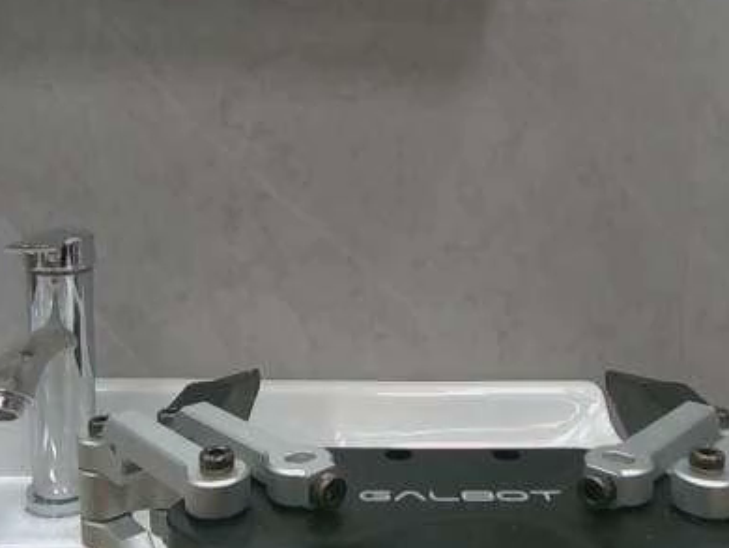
what depth is the spot at pixel [17, 236] at
(1) 20.0 cm
(2) 33.4 cm
(3) 55.7 cm
(4) 12.0 cm
Answer: (3) 55.7 cm
Between the chrome tap at [55, 361] and the spot at pixel [539, 133], which is at greater depth?
(1) the chrome tap at [55, 361]
(2) the spot at pixel [539, 133]
Answer: (2) the spot at pixel [539, 133]
Is the spot at pixel [251, 285] nearer the camera than the spot at pixel [62, 303] is?
(1) No
(2) Yes
Answer: (1) No
Of the spot at pixel [85, 317] and the spot at pixel [526, 86], which sits deeper in the scene?
(1) the spot at pixel [85, 317]
(2) the spot at pixel [526, 86]
Answer: (2) the spot at pixel [526, 86]
How much is the distance from the chrome tap at [55, 361] to the spot at pixel [25, 221]?
(1) 2.9 cm
(2) 6.2 cm
(3) 13.2 cm
(4) 28.2 cm
Answer: (3) 13.2 cm
What distance separates the spot at pixel [25, 221] from the camera?
(1) 27.0 cm
(2) 55.5 cm
(3) 38.7 cm
Answer: (2) 55.5 cm
Not the pixel distance, the real one: how far is the spot at pixel [17, 236] from the spot at pixel [85, 317]?
(1) 19.0 cm
(2) 4.3 cm
(3) 7.1 cm
(4) 11.6 cm
Answer: (4) 11.6 cm
